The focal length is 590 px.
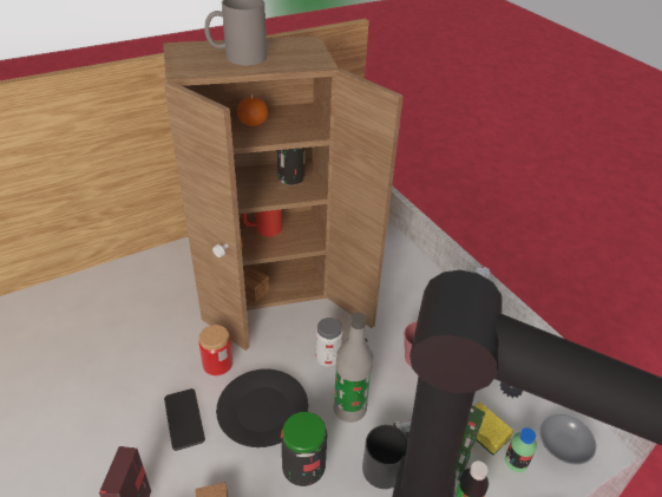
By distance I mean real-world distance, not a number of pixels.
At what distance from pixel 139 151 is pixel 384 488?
39.40 inches

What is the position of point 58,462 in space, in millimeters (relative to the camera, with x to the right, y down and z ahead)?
(-553, 434, 1234)

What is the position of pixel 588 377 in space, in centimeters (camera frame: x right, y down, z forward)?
(29.9, 14.9, 67.7)

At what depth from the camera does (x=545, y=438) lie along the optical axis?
4.228 ft

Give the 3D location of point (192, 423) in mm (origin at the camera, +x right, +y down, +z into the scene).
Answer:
(-297, 377, 1299)

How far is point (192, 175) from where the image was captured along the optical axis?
120.1 cm

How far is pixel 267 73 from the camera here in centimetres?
114.7

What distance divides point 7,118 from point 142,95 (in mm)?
293

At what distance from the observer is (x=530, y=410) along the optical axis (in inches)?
53.29

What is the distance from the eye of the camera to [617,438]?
1.30 metres

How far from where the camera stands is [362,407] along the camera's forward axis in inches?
51.09

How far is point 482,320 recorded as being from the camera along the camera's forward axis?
26.46 inches

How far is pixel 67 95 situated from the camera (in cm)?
135.5

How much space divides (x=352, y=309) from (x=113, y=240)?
2.247 feet

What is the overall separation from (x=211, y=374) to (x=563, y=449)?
0.81 metres

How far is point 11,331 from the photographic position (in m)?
1.49

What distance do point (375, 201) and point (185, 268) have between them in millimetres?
659
